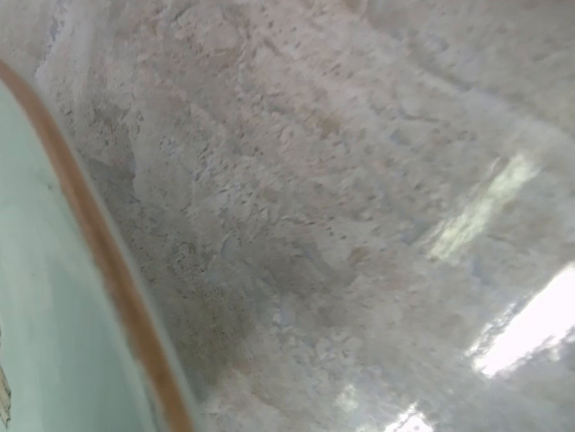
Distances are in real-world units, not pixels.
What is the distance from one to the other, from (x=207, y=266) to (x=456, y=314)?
0.068 meters

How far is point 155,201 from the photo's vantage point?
12.5cm

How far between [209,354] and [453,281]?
72 mm

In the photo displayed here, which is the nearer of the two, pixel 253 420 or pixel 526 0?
pixel 526 0

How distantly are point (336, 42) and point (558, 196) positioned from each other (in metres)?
0.060

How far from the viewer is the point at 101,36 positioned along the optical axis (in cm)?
12.1

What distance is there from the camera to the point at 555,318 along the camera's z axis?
118 millimetres

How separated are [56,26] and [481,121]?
0.124m

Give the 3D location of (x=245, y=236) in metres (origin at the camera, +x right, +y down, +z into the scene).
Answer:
(-0.013, 0.006, 0.124)

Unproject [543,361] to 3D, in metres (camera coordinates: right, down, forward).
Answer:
(0.060, 0.035, 0.120)

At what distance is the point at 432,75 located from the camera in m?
0.114

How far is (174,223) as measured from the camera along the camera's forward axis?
0.125 m

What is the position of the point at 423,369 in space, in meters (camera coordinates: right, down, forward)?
(0.036, 0.041, 0.124)

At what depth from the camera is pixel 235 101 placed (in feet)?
0.390

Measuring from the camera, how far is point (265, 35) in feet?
0.381

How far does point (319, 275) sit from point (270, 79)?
54mm

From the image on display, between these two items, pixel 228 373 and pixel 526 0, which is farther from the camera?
pixel 228 373

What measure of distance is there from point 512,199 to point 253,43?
0.073 m

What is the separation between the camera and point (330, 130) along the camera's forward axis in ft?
0.386

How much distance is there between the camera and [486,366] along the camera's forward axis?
4.79 inches
